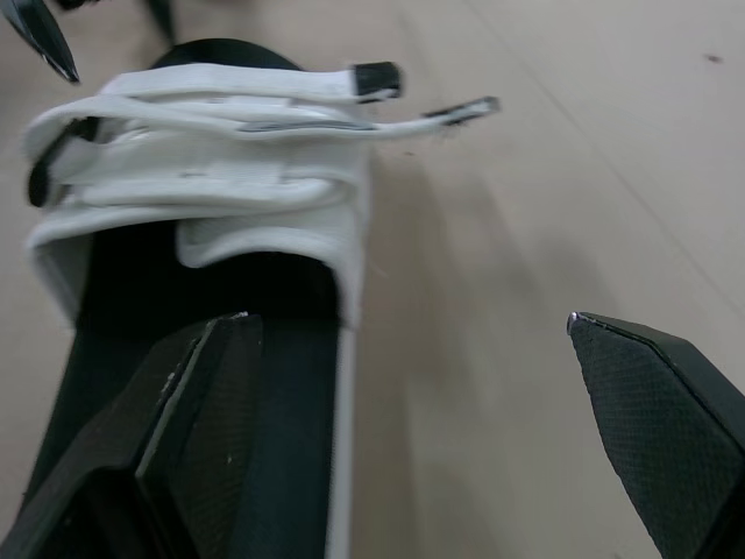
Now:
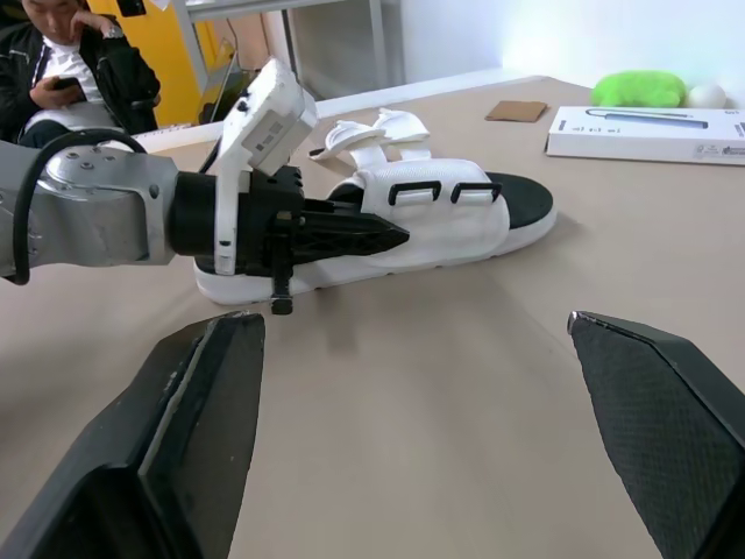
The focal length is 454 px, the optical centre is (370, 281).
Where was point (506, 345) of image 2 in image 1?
[466, 42]
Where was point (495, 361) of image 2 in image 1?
[453, 52]
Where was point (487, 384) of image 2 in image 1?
[441, 65]
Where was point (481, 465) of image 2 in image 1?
[423, 110]
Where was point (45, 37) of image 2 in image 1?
out of view
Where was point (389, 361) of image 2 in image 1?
[360, 42]
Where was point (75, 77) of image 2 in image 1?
out of view
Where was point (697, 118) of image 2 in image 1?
out of view
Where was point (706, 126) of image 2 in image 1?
out of view
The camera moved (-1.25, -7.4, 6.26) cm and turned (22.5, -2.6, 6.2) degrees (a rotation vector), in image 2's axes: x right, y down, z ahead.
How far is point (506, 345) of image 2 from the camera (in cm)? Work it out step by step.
In image 1: (466, 42)
Lens distortion: small
Corrected for the turn = (466, 42) rotated by (-22.5, 2.6, -6.2) degrees = (461, 229)
Parallax in y = 229 - 345 = -116 px
Pixels from centre = 229 - 281 = -52 px
Depth = (focal length * move down - pixels from centre * move ahead) / parallax = (454 * (-7.4) - (-52) * 6.26) / (-116) = (-3359.6 - (-325.52)) / (-116) = -3034.08 / (-116) = 26.2 cm
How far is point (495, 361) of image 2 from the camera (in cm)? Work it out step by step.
In image 1: (453, 52)
Lens distortion: small
Corrected for the turn = (453, 52) rotated by (-22.5, 2.6, -6.2) degrees = (451, 238)
Parallax in y = 238 - 361 = -123 px
Pixels from centre = 238 - 281 = -43 px
Depth = (focal length * move down - pixels from centre * move ahead) / parallax = (454 * (-7.4) - (-43) * 6.26) / (-123) = (-3359.6 - (-269.18)) / (-123) = -3090.42 / (-123) = 25.1 cm
